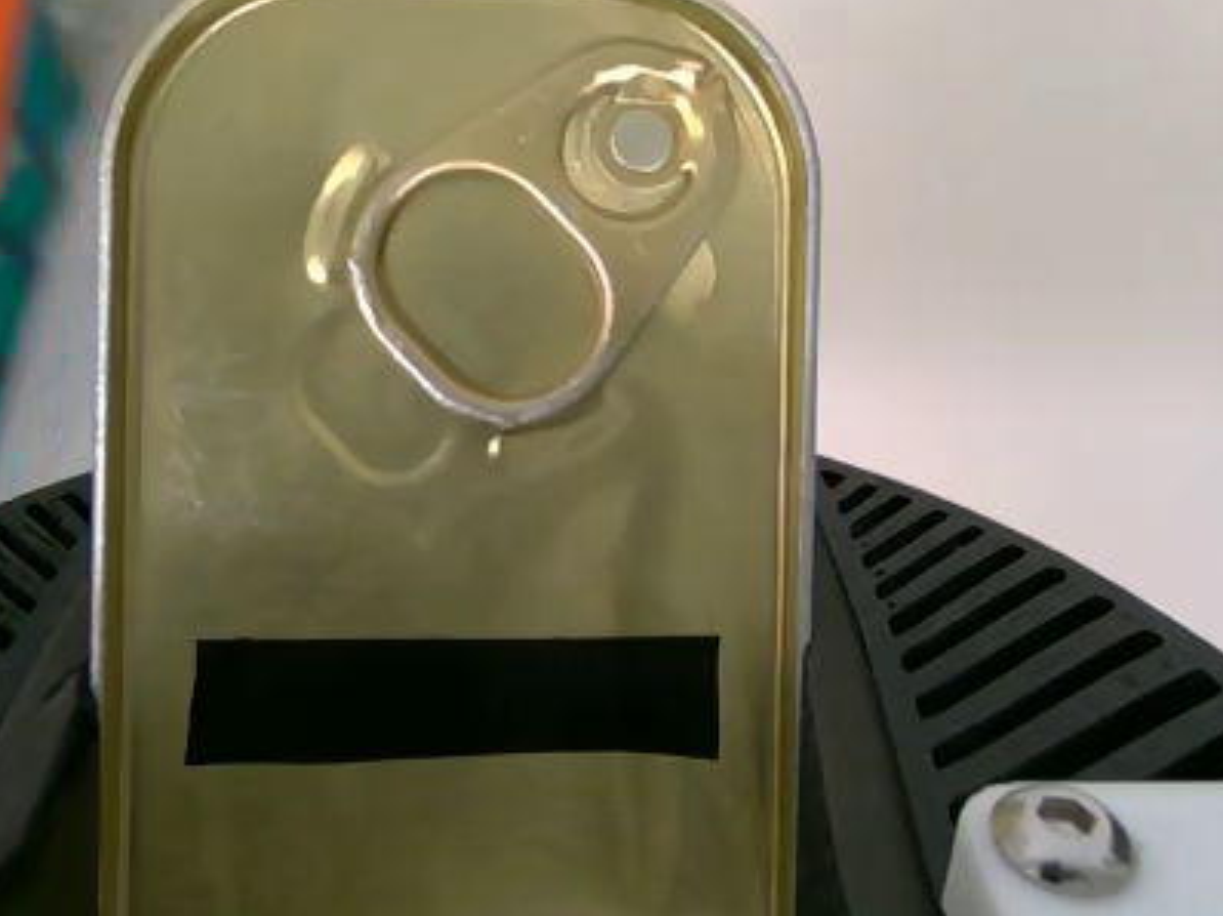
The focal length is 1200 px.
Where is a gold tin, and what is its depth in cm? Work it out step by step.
Position in the image: (453, 441)
Edges: (99, 544), (806, 557)
Apparent size = √((806 - 99)² + (557 - 544)²) = 707 px
True size ≈ 5.5 cm
Depth = focal length × true size / apparent size = 1200 × 5.5 / 707 = 9.3 cm
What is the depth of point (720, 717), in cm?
9.5
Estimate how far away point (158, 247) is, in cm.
9.2
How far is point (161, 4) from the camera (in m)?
0.324
